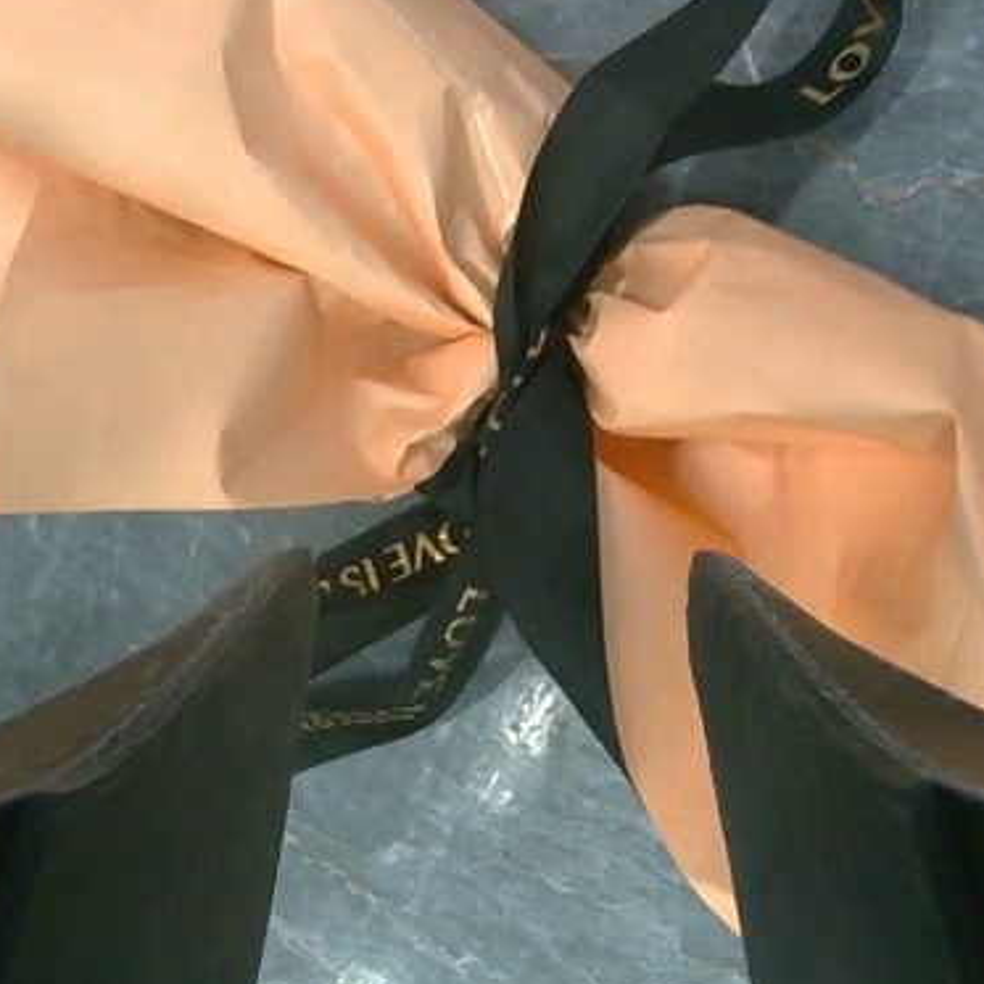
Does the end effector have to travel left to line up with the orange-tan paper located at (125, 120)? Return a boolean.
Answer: True
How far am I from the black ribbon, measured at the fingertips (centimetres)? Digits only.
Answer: 5.6
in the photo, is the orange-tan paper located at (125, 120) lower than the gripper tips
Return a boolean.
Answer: False
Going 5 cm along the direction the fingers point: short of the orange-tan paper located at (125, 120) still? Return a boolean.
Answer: True
